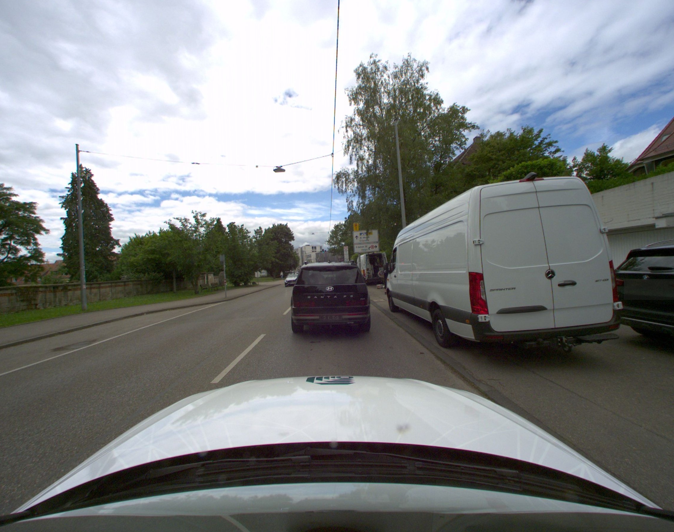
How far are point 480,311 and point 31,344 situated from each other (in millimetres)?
11233

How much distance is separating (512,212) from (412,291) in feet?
10.6

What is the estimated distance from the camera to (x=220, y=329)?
767 centimetres

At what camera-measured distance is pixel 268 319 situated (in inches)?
349

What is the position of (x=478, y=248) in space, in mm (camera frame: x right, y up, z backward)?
(1965, 246, -4099)

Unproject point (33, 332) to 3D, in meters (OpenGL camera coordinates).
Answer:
(-9.78, -2.13, -8.91)

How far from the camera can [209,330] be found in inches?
299

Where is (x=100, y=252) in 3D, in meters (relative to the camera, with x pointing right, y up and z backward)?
(-39.64, 2.21, -46.85)

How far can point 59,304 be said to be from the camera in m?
15.9

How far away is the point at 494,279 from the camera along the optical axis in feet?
13.2

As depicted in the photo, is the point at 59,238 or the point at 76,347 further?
the point at 59,238

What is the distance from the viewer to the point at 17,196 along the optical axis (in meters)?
37.0

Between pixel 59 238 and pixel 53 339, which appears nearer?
pixel 53 339

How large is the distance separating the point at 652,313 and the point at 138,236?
3546cm

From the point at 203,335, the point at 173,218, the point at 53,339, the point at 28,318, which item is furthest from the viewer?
the point at 173,218

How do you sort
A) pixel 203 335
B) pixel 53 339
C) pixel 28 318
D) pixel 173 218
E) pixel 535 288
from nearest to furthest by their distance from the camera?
1. pixel 535 288
2. pixel 203 335
3. pixel 53 339
4. pixel 28 318
5. pixel 173 218

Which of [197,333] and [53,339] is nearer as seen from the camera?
[197,333]

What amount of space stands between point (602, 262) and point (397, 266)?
465cm

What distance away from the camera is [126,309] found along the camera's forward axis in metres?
14.4

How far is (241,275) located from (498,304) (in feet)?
104

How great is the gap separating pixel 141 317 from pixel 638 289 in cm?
1520

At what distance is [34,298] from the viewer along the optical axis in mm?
14407

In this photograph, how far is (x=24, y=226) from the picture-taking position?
36.5 m
